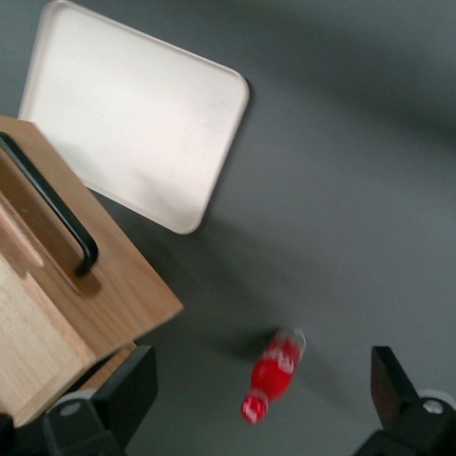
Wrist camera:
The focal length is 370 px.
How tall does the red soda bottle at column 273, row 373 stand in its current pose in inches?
7.2
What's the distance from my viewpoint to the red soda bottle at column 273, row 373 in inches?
18.4
